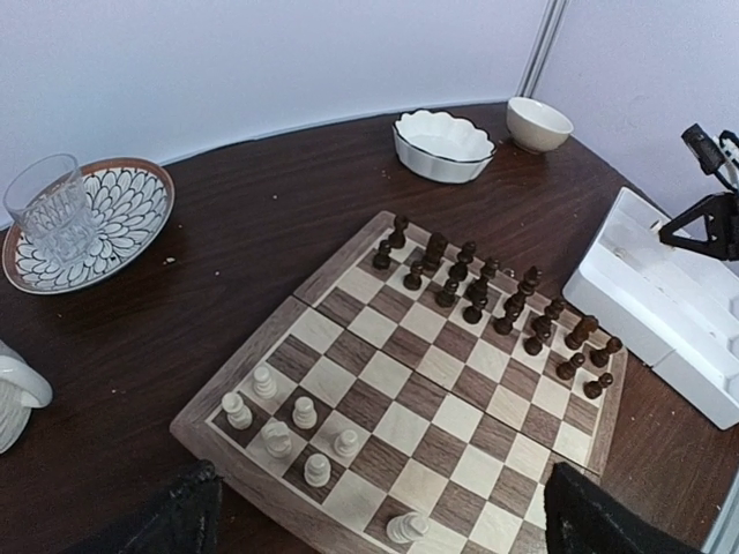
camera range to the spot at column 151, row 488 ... 22cm.
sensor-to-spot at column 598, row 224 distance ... 49cm.
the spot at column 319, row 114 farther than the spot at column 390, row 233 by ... 20cm.
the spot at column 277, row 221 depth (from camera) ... 40cm.
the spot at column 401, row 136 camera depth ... 46cm.
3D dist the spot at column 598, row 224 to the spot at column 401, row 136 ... 30cm.
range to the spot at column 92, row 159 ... 39cm.
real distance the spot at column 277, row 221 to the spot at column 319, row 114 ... 26cm.
